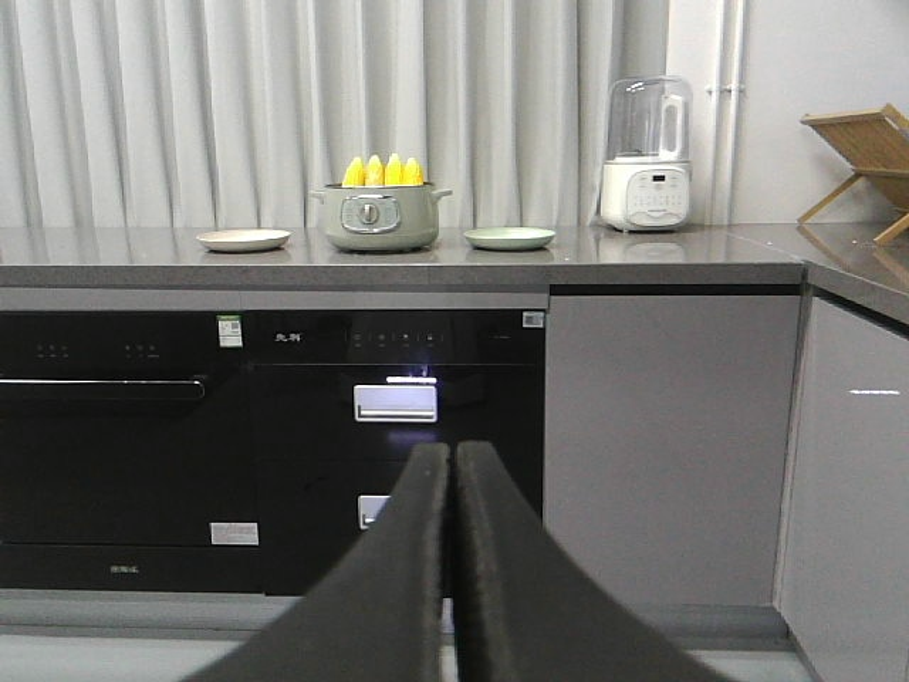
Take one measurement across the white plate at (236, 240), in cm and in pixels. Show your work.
Physical size ≈ 17.8 cm
Edge pixels: (199, 240), (286, 240)
Size in the image = 286 - 199 = 87 px
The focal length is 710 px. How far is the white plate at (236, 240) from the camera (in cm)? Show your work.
Distance = focal length × physical size / size in the image = 710 × 17.8 / 87 = 145.3 cm
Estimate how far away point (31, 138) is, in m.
1.973
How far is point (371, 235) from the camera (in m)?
1.403
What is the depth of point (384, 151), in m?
1.905
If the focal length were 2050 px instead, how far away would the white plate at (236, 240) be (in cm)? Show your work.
Distance = focal length × physical size / size in the image = 2050 × 17.8 / 87 = 419.4 cm
